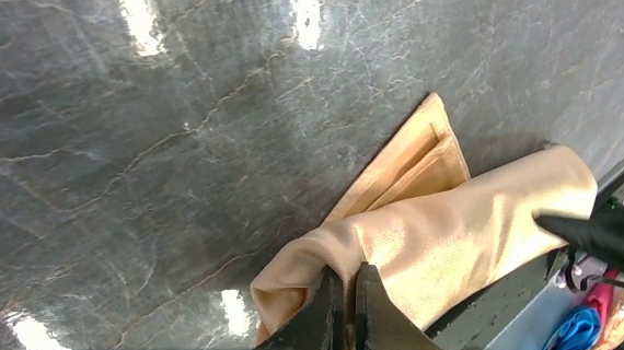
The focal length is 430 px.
1. Looking at the image, how far left or right of the fingertips is the cloth at (441, 245), in centimeters?
3.7 centimetres right.
2. Give the along-axis distance from the fingertip plane to the cloth at (441, 245). (Unit: centimeters)
Around 2.5 centimetres.
